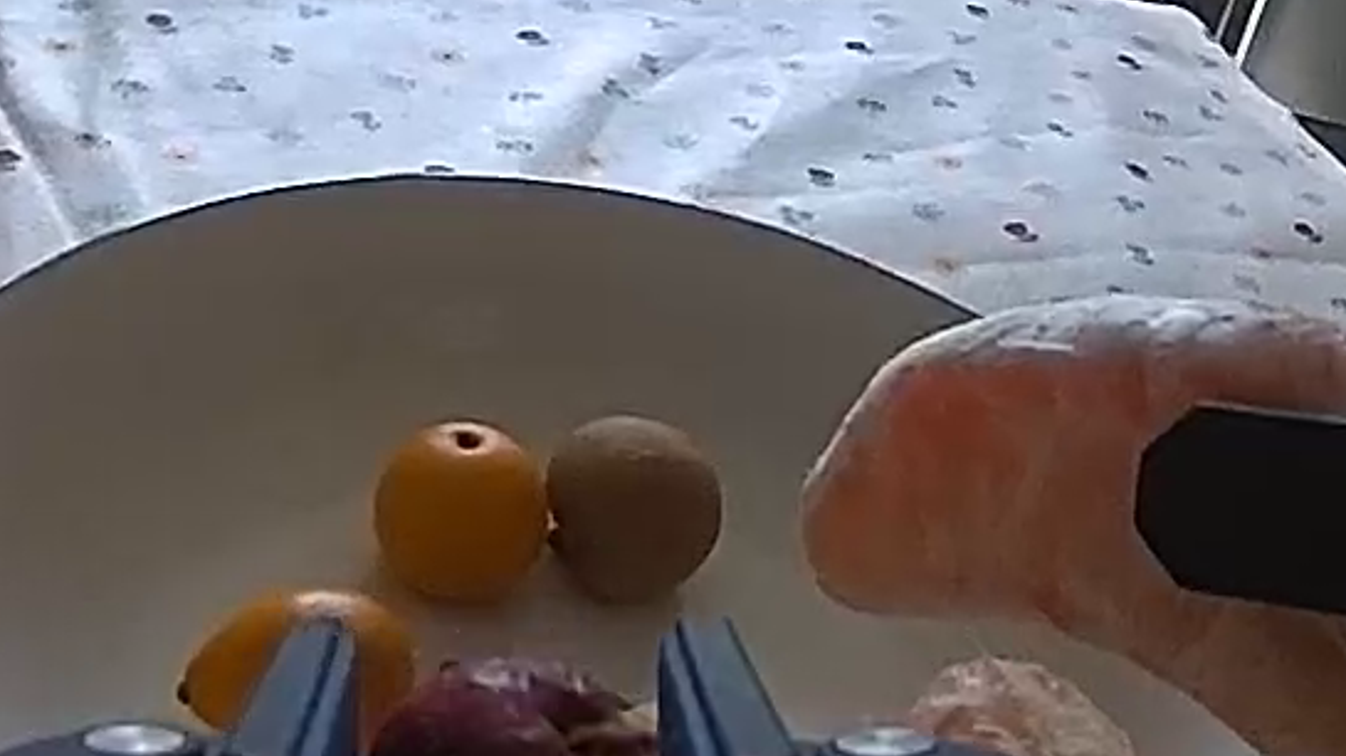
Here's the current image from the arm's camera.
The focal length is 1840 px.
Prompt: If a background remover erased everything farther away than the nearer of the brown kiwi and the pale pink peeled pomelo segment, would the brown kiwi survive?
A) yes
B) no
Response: B

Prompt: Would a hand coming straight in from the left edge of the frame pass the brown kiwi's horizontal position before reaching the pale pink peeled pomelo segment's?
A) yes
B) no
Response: A

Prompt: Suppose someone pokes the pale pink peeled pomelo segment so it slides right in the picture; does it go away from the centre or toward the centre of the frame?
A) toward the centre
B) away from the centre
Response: B

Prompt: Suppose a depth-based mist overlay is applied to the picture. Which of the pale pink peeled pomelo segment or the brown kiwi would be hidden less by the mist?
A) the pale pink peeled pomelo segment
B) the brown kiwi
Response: A

